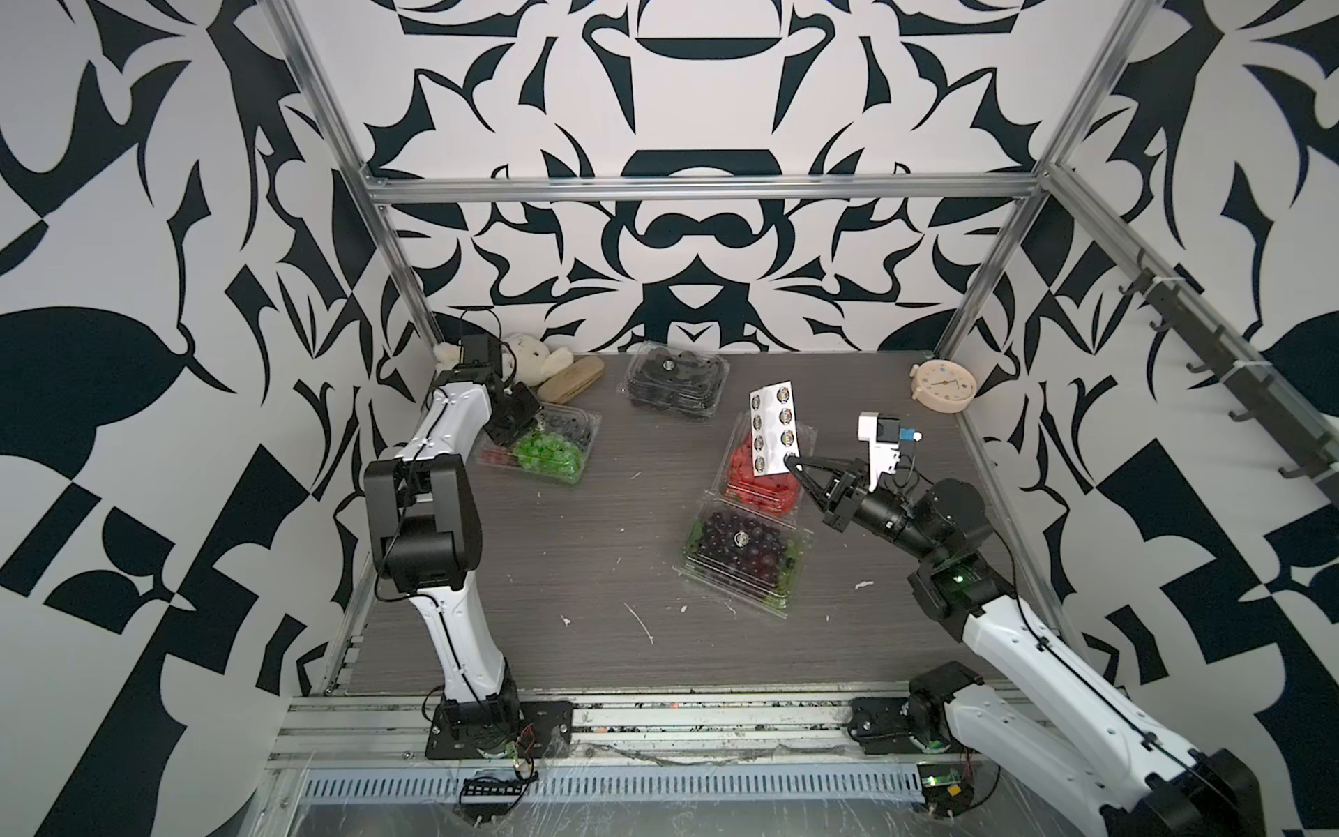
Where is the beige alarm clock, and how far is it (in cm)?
(939, 386), 113.9 cm
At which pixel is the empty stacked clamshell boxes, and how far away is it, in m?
(662, 372), 1.090 m
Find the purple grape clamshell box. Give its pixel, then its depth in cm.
(757, 559), 84.2 cm
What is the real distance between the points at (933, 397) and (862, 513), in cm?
60.0
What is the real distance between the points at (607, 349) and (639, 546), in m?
0.515
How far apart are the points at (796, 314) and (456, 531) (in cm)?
89.3
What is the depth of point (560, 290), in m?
1.137
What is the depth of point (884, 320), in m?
1.205
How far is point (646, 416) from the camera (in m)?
1.121
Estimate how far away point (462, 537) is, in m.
0.531
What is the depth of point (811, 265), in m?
1.099
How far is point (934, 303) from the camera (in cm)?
117.4
